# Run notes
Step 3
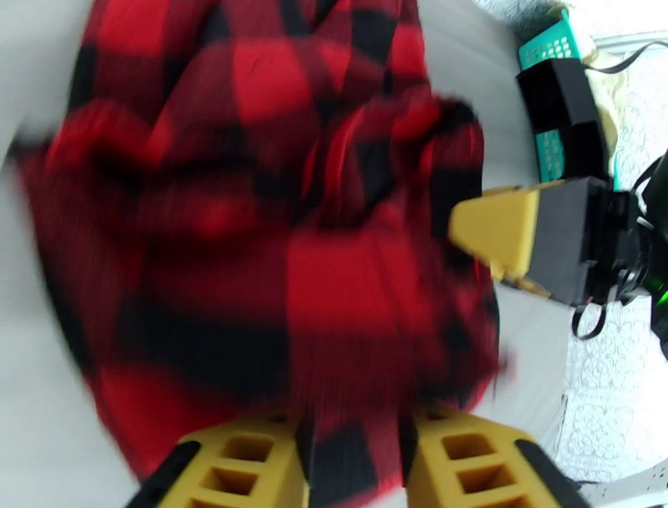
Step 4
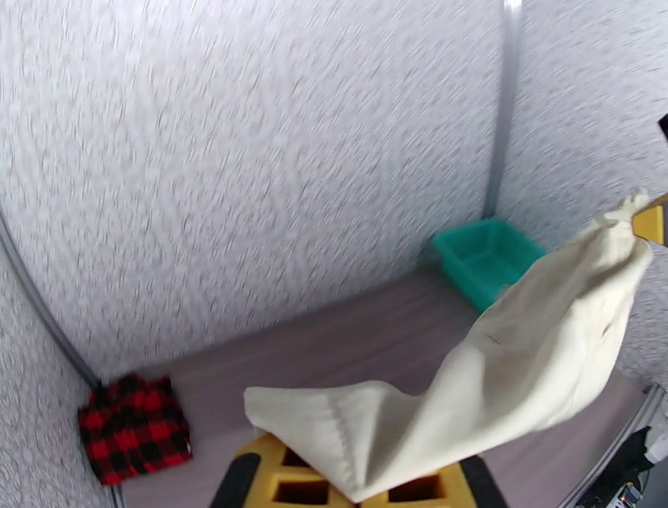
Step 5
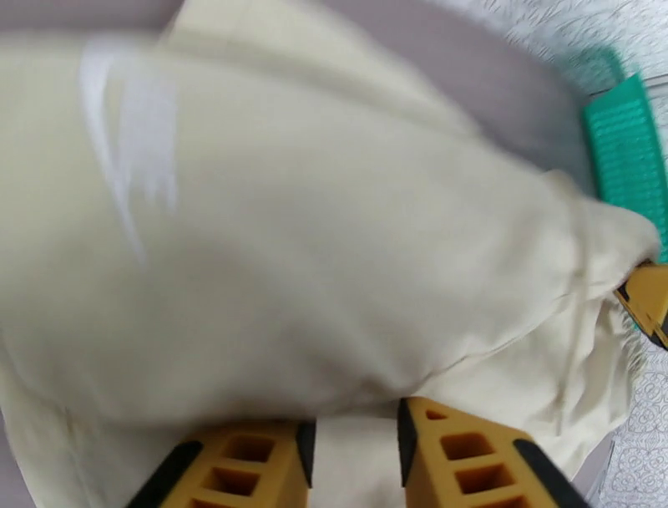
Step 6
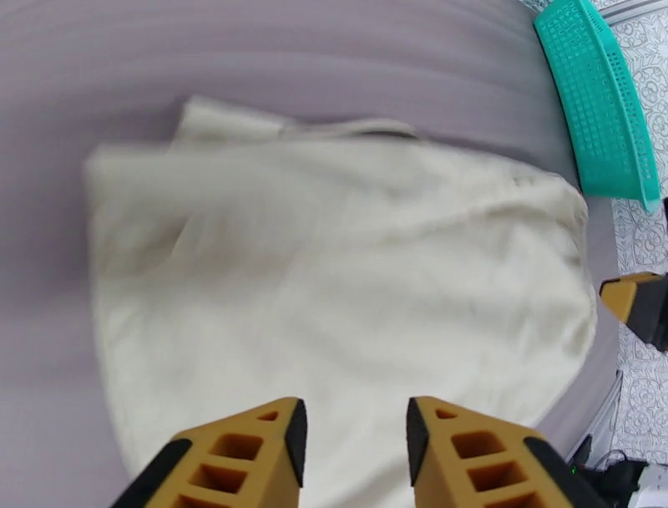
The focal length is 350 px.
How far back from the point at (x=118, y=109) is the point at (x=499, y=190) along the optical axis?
114 mm
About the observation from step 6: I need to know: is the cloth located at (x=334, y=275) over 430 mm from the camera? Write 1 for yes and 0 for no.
0
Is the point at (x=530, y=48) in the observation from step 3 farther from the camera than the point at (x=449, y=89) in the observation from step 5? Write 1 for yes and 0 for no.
1
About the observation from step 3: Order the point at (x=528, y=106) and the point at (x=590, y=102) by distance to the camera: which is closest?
the point at (x=590, y=102)
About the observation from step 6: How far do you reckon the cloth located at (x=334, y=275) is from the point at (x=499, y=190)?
152 mm
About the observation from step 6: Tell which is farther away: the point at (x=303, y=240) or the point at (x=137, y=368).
the point at (x=303, y=240)
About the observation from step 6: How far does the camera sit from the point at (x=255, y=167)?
179 mm
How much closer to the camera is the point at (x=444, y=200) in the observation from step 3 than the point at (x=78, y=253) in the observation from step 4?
329 mm
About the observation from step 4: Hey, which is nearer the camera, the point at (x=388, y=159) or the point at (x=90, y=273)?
the point at (x=90, y=273)
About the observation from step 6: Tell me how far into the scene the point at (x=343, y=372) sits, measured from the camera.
194 mm
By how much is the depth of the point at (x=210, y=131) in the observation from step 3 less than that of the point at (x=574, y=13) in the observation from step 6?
187 mm
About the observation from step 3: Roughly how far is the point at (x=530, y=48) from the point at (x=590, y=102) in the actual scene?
362 mm
